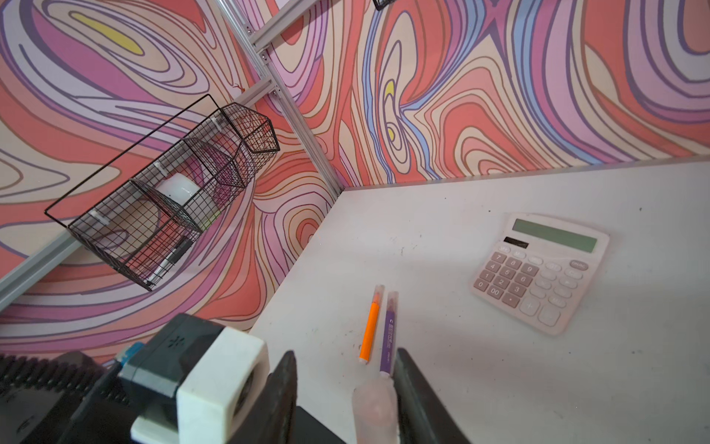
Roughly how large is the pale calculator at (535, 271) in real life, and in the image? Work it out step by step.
Actual span ~ 14.9 cm
Edge pixels: (513, 315), (562, 220)
Apparent span = sqrt((562 - 513)**2 + (315 - 220)**2) = 107 px
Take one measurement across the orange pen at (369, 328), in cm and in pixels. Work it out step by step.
Actual span ~ 13.5 cm
Edge pixels: (363, 363), (379, 285)
Apparent span = sqrt((379 - 363)**2 + (363 - 285)**2) = 80 px
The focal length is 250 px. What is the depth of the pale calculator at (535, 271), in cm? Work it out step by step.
Depth = focal length * actual span / apparent span = 250 * 14.9 / 107 = 34.8 cm
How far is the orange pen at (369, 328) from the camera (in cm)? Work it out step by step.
Depth = focal length * actual span / apparent span = 250 * 13.5 / 80 = 42.2 cm
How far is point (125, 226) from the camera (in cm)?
47.3
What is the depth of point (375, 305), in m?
0.460
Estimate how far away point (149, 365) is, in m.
0.094
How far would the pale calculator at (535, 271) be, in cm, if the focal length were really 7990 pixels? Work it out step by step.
Depth = focal length * actual span / apparent span = 7990 * 14.9 / 107 = 1112.6 cm
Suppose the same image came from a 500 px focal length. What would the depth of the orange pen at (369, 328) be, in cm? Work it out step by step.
Depth = focal length * actual span / apparent span = 500 * 13.5 / 80 = 84.4 cm
